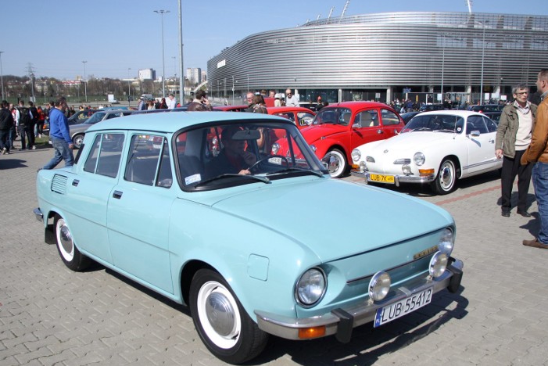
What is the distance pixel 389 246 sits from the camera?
3170mm

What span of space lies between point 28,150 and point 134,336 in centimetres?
1964

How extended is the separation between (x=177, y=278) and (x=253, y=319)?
32.8 inches

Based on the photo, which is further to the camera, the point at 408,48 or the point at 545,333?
the point at 408,48

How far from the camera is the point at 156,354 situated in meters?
3.62

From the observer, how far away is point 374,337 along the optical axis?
3.79 meters

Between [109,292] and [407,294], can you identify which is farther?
[109,292]

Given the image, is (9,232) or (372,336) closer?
(372,336)

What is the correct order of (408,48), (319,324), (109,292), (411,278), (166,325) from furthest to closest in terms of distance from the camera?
(408,48) → (109,292) → (166,325) → (411,278) → (319,324)

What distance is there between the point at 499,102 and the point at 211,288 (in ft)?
209

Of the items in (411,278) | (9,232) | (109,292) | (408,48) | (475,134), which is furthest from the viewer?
(408,48)

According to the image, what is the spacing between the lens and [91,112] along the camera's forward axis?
26.4 metres

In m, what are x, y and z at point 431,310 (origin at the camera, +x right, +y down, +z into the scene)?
(1.41, 1.14, 4.25)

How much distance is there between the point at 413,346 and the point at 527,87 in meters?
5.54

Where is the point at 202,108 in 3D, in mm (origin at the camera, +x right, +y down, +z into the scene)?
(-1526, -1602, 10180)

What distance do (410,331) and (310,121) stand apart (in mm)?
9992

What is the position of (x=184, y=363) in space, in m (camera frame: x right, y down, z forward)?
(-0.65, 1.31, 3.48)

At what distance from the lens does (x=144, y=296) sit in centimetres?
474

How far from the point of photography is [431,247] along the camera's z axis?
3.50 meters

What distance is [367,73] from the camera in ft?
257

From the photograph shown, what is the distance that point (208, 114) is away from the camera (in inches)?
174

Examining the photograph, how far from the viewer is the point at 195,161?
12.8 ft

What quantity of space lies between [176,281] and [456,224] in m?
5.03
